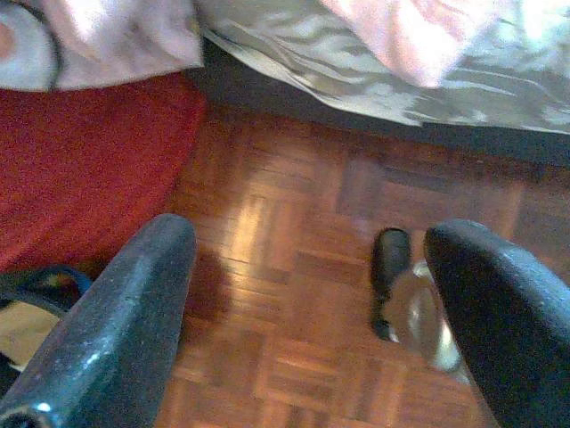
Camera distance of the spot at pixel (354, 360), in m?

~0.665 meters

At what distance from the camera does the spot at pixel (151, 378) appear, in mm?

~68 millimeters

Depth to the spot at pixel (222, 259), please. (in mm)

~667 millimeters

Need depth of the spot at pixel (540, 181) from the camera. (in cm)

~64.8 centimeters

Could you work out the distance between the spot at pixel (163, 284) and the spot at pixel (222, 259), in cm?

~60.5 centimeters

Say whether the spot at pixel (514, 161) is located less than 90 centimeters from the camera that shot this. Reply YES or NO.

YES

